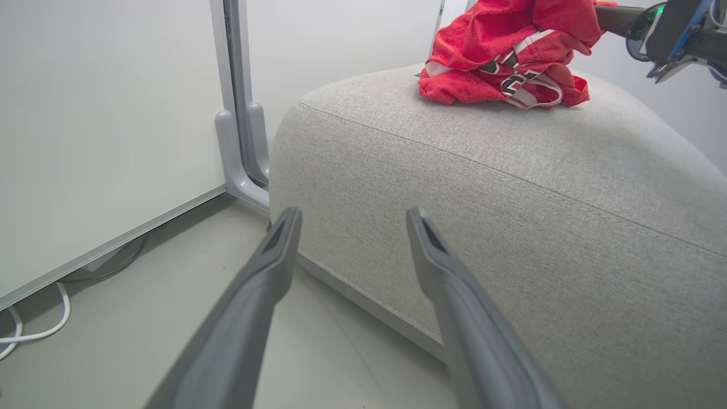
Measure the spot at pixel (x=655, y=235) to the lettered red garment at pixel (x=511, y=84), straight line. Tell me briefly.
It's about 7.4 inches.

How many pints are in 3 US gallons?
24 US pints

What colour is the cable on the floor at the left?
White

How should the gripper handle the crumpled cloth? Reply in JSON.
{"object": "crumpled cloth", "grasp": "pinch a raised fold", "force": "gentle", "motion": "lift slowly", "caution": "avoid the other gripper near it"}

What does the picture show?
A robot gripper's view of an upholstered seat with crumpled fabric on top, beside pale panels and a smooth floor.

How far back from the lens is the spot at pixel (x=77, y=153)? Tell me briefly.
Roughly 14.5 inches from the viewpoint.

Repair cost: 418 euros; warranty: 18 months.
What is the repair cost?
418 euros

